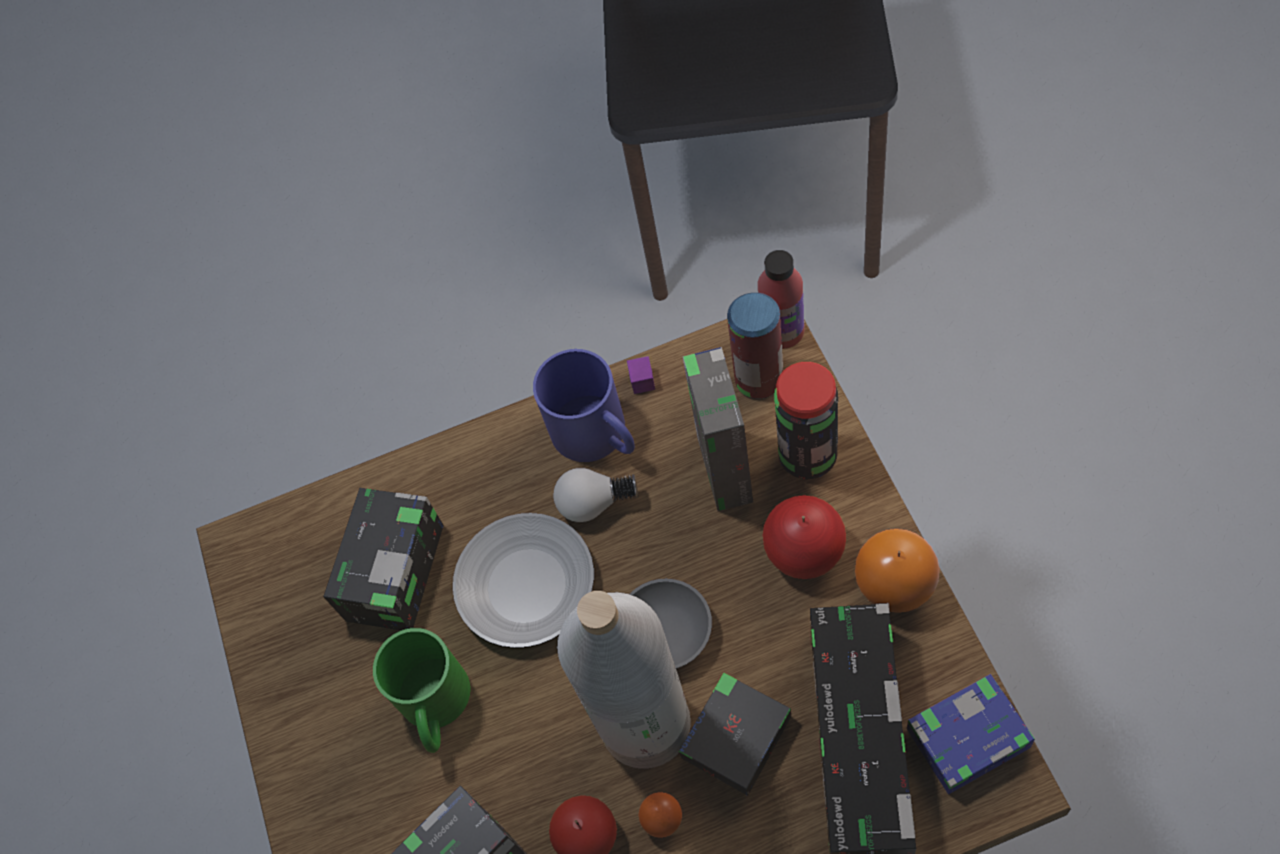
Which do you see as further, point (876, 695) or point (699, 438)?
point (699, 438)

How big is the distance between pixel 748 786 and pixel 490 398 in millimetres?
1257

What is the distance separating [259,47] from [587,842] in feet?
7.147

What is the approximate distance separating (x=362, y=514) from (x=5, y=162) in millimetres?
1881

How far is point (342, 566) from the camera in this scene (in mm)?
1335

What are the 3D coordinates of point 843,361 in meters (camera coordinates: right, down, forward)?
(0.352, -0.113, 2.318)

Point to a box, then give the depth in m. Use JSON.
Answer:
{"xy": [384, 559], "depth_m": 1.333}

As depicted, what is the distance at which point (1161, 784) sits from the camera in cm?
192.3

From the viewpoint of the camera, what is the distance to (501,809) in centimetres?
127.2

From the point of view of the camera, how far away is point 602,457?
1.437m

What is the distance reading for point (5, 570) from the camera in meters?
2.327

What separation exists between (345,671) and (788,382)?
1.748 feet

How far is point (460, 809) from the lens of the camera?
1104 mm

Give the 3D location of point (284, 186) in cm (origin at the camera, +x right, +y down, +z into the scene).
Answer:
(-70.7, -47.8, 266.5)

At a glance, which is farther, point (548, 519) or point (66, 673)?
point (66, 673)

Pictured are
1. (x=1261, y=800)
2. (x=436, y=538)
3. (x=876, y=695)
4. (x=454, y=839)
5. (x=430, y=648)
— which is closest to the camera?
(x=454, y=839)

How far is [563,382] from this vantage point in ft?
4.711

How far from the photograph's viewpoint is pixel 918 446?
222.4cm

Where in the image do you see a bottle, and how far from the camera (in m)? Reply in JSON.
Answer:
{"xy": [625, 678], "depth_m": 1.062}
